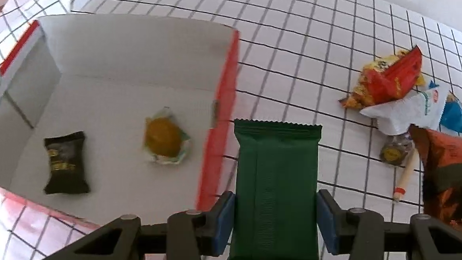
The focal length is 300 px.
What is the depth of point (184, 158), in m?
0.32
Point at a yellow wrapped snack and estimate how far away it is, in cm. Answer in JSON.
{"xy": [164, 137], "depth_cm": 30.1}
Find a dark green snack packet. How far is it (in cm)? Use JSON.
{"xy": [276, 179], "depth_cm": 15.4}
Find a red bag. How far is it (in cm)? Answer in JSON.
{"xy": [391, 78], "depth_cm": 32.2}
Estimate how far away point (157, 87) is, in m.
0.36
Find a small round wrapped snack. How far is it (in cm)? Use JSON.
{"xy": [393, 149], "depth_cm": 33.3}
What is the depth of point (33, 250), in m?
0.23
